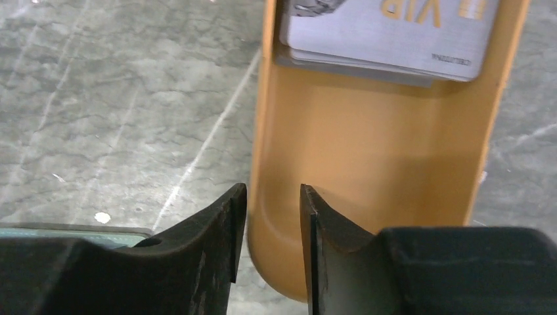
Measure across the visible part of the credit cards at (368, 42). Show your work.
True size ≈ 8.9 cm
Opposite edges: (281, 42), (487, 42)
Size in the image = 487 - 281 = 206 px
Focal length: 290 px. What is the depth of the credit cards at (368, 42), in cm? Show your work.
Depth = focal length * true size / size in the image = 290 * 8.9 / 206 = 12.5 cm
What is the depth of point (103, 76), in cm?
14.0
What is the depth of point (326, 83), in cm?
14.8
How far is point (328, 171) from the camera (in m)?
0.160
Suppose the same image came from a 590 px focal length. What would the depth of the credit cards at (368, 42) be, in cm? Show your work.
Depth = focal length * true size / size in the image = 590 * 8.9 / 206 = 25.5 cm
